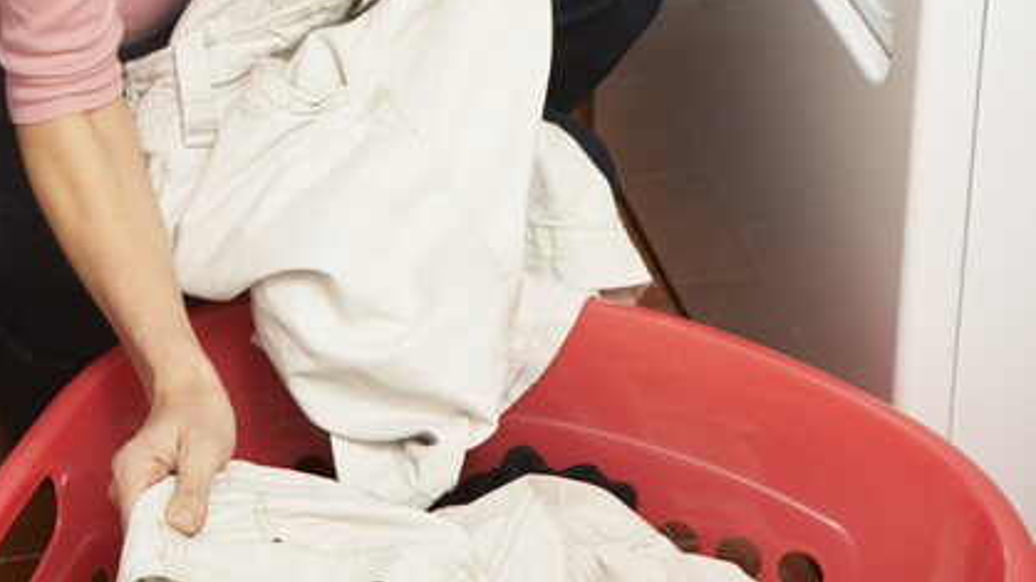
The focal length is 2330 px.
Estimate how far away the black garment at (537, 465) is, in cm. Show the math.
Edge pixels: (445, 498), (637, 502)
True size: about 13.7 cm
Size in the image = sqrt((637 - 445)^2 + (502 - 498)^2) = 192 px
Distance = focal length * true size / size in the image = 2330 * 13.7 / 192 = 166.3 cm
